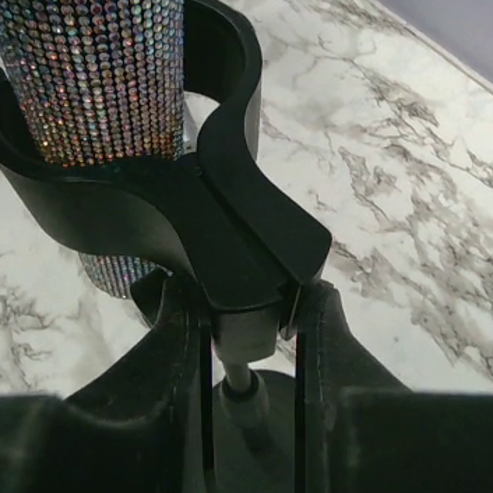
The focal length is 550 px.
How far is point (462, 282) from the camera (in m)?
0.46
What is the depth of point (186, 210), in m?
0.13
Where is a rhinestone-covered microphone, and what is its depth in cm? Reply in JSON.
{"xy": [87, 39], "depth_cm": 10.7}
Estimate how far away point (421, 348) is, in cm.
43.1
